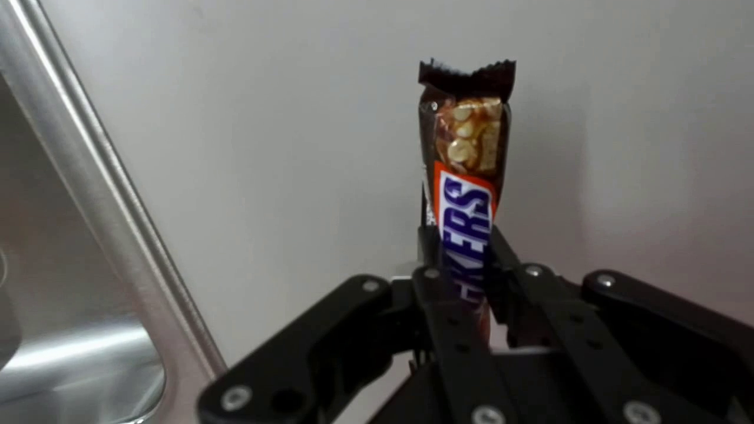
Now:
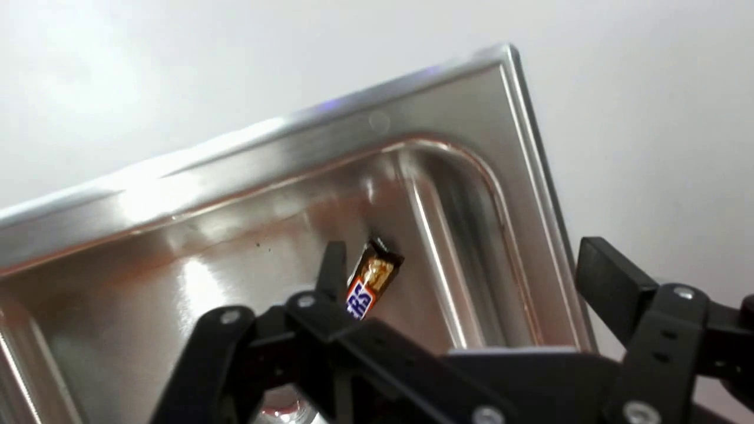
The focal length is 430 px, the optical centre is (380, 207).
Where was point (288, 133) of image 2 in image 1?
out of view
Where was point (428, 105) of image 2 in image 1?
out of view
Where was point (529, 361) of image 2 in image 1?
on the gripper
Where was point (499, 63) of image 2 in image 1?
out of view
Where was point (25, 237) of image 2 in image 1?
out of view
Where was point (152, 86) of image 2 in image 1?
out of view
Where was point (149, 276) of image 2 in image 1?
out of view
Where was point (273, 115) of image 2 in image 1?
out of view
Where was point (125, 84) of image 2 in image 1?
out of view
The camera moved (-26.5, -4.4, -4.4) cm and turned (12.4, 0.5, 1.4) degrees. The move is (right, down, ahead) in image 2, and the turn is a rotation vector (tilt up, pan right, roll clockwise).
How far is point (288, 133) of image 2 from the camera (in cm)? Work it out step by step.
Match in image 1: out of view, so can't triangulate
Depth by eye ≈ 24.5 cm
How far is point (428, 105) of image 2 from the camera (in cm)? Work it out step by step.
Match in image 1: out of view, so can't triangulate
Depth by eye ≈ 24.4 cm
